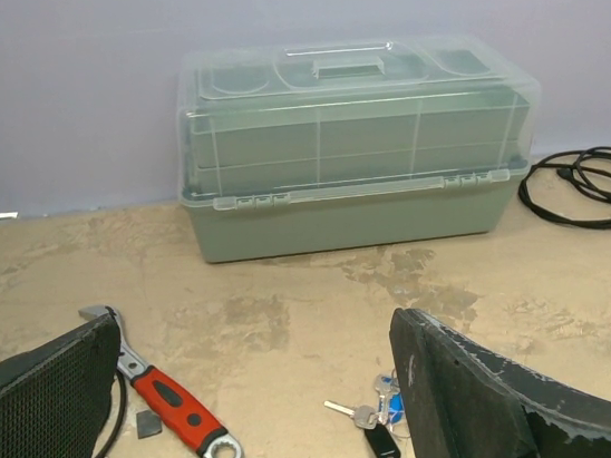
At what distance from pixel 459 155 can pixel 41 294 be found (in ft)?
1.731

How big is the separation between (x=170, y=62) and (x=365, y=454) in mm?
524

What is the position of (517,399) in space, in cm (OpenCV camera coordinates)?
(3.5, 2.9, 8.0)

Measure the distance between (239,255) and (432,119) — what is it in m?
0.281

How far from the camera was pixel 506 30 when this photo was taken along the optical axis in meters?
0.702

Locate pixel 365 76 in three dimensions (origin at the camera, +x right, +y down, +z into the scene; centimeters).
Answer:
(6.8, -17.5, 55.6)

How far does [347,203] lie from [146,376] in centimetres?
28.9

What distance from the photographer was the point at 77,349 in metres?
0.105

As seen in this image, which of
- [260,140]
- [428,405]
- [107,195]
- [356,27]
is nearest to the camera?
[428,405]

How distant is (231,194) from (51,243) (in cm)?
29.4

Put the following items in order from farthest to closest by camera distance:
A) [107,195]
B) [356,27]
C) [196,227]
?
[107,195] > [356,27] > [196,227]

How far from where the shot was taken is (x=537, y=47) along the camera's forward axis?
0.729m

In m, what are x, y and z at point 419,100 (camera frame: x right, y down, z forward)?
(0.121, -0.137, 0.517)

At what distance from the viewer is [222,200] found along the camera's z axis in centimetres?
52.9

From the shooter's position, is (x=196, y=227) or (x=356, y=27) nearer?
(x=196, y=227)

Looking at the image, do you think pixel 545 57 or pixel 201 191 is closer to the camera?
pixel 201 191

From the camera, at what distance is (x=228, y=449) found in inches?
16.71

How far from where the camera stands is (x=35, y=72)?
1.973 feet

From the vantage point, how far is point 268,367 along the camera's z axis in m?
0.494

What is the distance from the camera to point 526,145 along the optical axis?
1.906ft

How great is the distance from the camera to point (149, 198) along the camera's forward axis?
746 mm

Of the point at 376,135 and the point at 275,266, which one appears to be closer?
the point at 376,135

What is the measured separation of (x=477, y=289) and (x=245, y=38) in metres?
0.436
